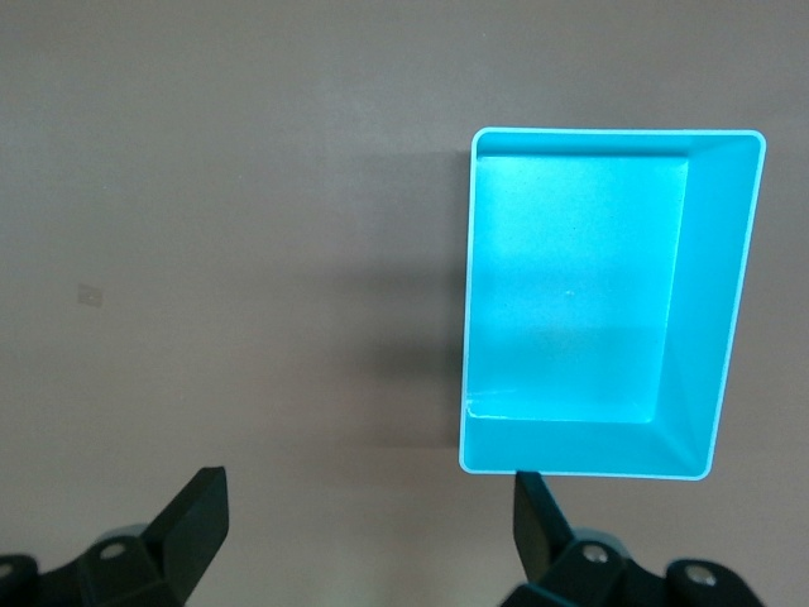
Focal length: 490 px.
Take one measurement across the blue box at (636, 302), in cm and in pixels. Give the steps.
Actual span ~ 25.1 cm
Edge pixels: (467, 296), (737, 306)
Apparent span = sqrt((737 - 467)**2 + (306 - 296)**2) = 270 px
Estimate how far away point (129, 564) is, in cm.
10.2
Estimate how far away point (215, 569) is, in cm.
63.2
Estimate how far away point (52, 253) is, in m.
0.547
